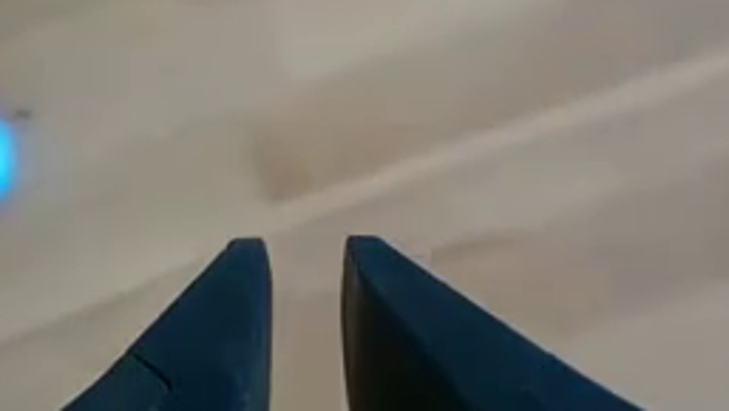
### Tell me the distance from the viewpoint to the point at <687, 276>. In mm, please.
I'd estimate 423 millimetres.

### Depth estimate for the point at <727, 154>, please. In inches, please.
It's 17 inches away.

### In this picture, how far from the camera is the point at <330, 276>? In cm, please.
The depth is 41 centimetres.

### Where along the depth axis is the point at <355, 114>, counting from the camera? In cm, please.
I'd estimate 42 centimetres.

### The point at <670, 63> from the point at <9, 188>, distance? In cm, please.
Best guess: 30 centimetres.

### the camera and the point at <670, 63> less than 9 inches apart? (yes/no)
no

